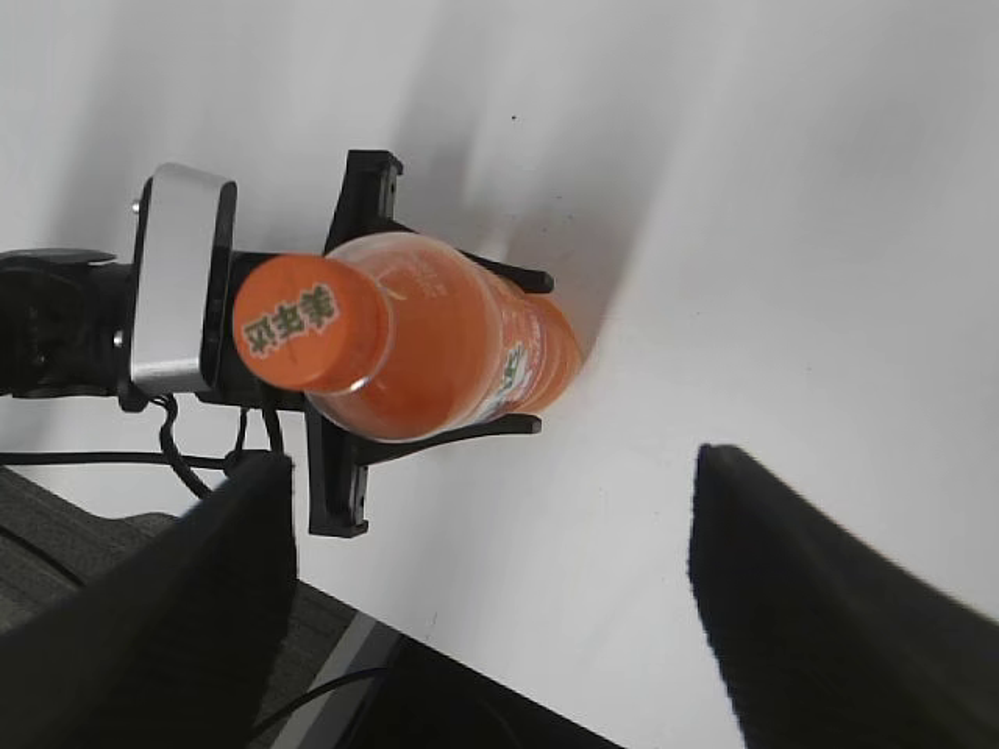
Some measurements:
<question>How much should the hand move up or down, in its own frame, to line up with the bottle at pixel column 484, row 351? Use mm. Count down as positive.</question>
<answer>21</answer>
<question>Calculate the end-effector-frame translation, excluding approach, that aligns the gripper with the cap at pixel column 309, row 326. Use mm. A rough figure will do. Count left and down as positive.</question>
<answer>[40, -7]</answer>
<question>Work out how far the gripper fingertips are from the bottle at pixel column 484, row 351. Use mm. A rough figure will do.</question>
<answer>105</answer>
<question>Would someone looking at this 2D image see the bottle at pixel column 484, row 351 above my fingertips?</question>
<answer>yes</answer>
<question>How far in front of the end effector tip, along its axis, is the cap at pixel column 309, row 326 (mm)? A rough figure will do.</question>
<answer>58</answer>
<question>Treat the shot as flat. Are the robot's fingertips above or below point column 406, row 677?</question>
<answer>above</answer>
